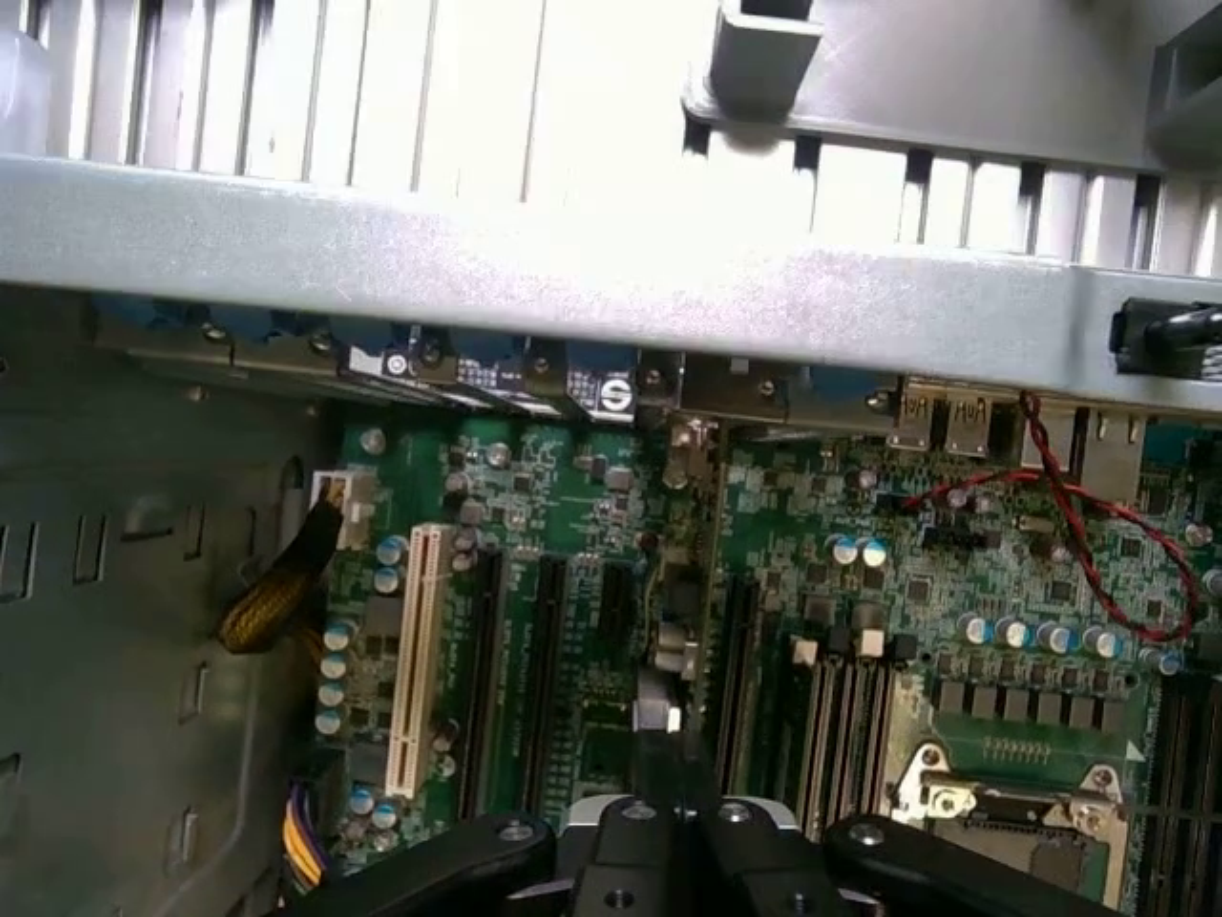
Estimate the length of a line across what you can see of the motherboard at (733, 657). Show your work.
Physical size ≈ 28.2 cm
Opposite edges: (323, 636), (1198, 681)
Size in pixels = √((1198 - 323)² + (681 - 636)²) = 876 px
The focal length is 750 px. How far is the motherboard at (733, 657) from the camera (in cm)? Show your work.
Depth = focal length · physical size / size in pixels = 750 · 28.2 / 876 = 24.1 cm
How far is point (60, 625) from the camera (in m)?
0.142
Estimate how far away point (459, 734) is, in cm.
24.7
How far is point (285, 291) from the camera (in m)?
0.096
